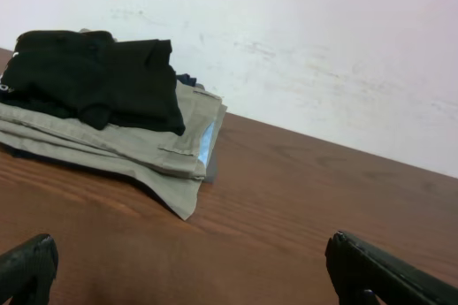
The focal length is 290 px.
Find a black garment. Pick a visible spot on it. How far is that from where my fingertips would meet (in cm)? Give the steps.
Where the fingertips would meet: at (190, 248), depth ≈ 9.5 cm
Black garment: at (80, 75), depth ≈ 33.0 cm
Forward = object depth - fingertip depth = 33.0 - 9.5 = 23.5 cm
Right of the fingertips ≈ -13.0 cm
Down from the fingertips ≈ -11.5 cm
Distance = √(forward² + right² + down²) = √(23.5² + (-13.0)² + (-11.5)²) = 29.2 cm
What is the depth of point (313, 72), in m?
0.554
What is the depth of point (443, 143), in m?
0.625
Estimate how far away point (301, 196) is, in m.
0.430
